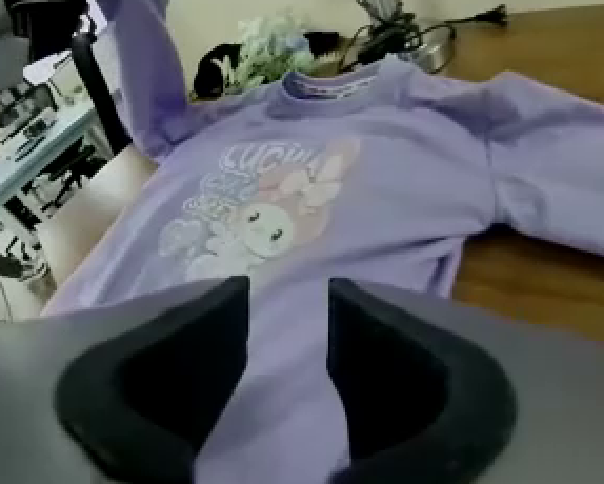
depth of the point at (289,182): 31.1cm.
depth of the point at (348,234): 23.7cm.
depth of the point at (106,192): 50.3cm.
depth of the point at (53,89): 203.1cm.
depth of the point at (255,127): 40.2cm.
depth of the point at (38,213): 228.6cm.
